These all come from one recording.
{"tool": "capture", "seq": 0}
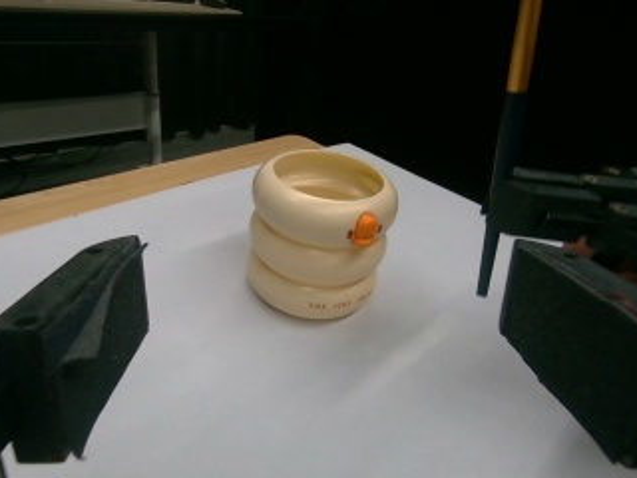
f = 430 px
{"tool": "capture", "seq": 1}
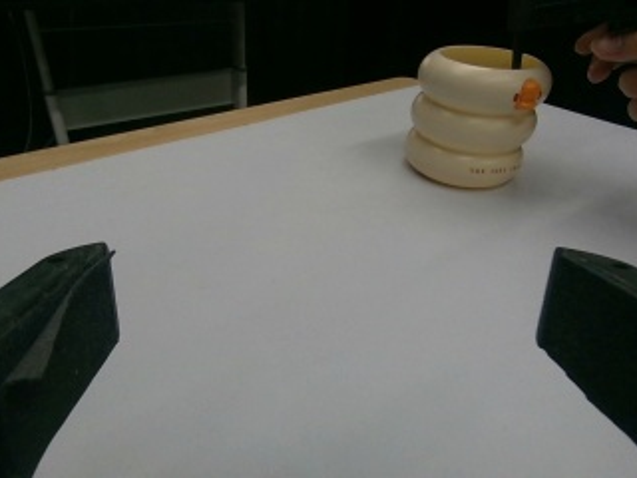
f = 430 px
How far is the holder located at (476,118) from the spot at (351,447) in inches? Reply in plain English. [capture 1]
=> ~10.5 in
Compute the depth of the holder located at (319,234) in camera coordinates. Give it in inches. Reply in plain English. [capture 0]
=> 10.5 in.
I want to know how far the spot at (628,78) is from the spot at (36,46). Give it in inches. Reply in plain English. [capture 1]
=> 61.0 in or so.
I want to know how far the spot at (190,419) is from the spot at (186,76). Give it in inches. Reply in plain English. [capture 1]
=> 67.6 in or so.
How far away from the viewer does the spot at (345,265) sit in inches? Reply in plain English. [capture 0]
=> Depth: 11.2 in.
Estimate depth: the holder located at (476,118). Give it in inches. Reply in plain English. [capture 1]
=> Approximately 13.6 in.
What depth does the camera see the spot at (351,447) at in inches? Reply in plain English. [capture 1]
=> It's 7.2 in away.
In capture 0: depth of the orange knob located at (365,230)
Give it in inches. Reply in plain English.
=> The orange knob located at (365,230) sits about 10.5 in away.
